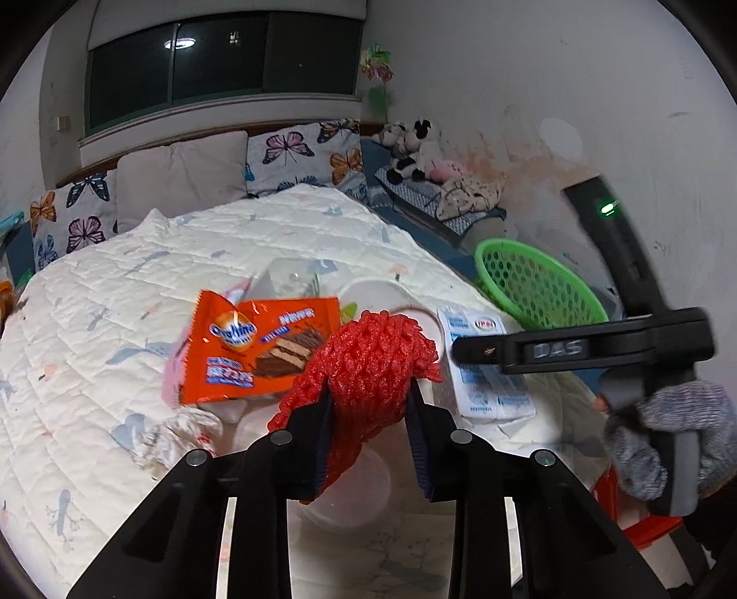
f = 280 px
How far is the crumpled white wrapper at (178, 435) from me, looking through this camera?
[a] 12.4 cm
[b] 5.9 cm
[a] 12.4 cm
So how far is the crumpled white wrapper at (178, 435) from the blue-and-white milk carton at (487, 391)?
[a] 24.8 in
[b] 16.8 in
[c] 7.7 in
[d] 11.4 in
[c] 7.7 in
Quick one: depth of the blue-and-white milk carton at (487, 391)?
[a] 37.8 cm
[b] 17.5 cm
[b] 17.5 cm
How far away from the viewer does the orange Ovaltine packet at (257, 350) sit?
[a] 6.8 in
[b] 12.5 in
[a] 6.8 in
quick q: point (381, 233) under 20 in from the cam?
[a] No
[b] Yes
[b] Yes
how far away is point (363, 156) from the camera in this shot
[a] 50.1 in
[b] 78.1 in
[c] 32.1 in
[a] 50.1 in
